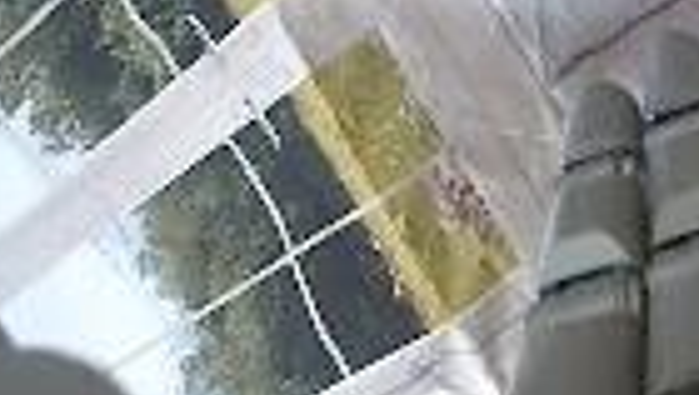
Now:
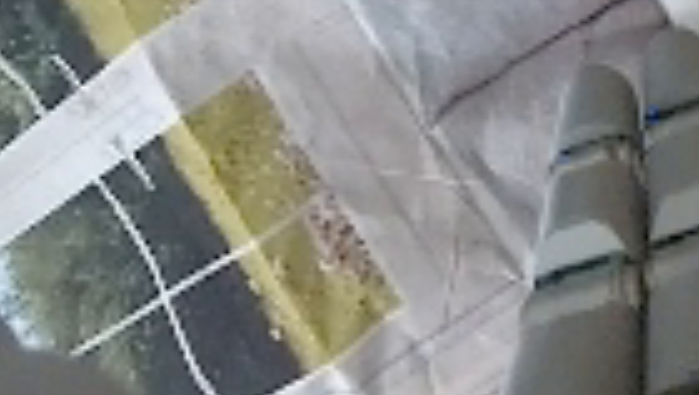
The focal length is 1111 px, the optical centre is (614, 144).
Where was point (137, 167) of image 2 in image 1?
[266, 126]
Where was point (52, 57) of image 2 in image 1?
[188, 17]
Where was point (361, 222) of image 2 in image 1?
[482, 181]
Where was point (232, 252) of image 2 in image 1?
[356, 210]
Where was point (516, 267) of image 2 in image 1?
hidden
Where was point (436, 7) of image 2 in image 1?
out of view
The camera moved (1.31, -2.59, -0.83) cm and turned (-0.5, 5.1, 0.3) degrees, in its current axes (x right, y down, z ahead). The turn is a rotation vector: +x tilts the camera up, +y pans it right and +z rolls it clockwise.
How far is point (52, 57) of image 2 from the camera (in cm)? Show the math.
Match in image 1: (188, 17)
Lens distortion: small, but non-square pixels can throw off triangulation
Depth ≈ 61.1 cm
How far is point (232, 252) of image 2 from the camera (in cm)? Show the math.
Match in image 1: (356, 210)
Lens distortion: small, but non-square pixels can throw off triangulation
Depth ≈ 61.8 cm
